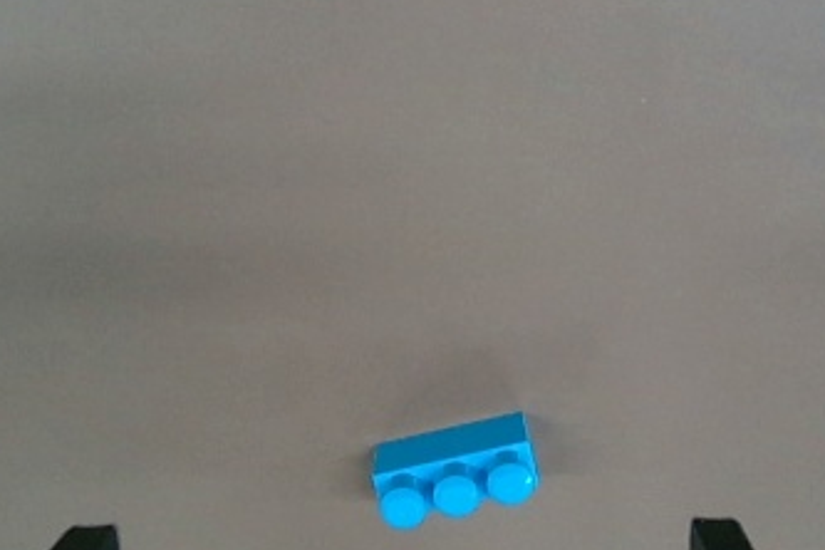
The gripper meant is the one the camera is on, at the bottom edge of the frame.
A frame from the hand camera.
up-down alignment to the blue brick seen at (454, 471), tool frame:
down 14 centimetres
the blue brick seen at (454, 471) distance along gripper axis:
39 centimetres
